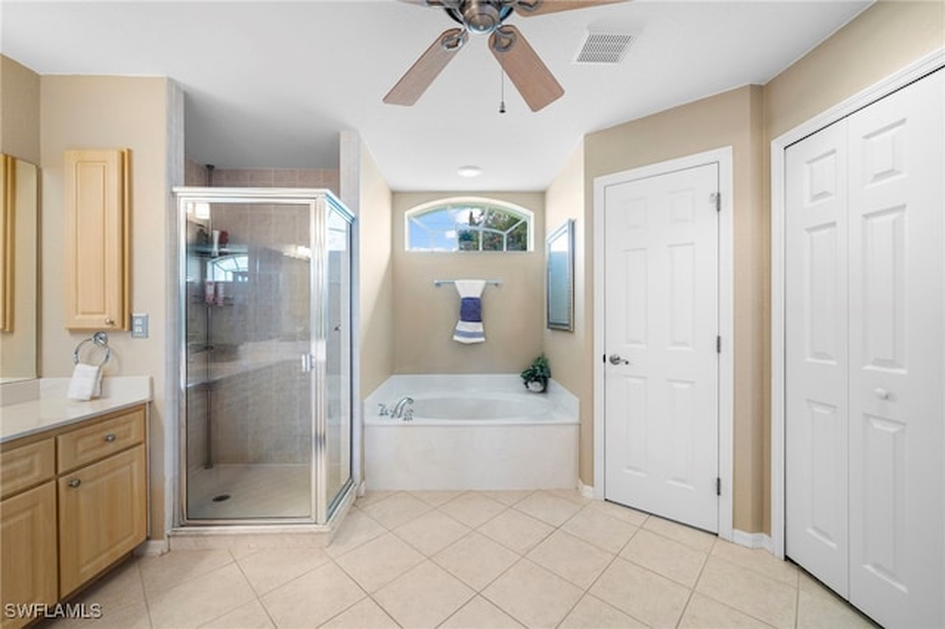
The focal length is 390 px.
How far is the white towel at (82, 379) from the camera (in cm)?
188.7
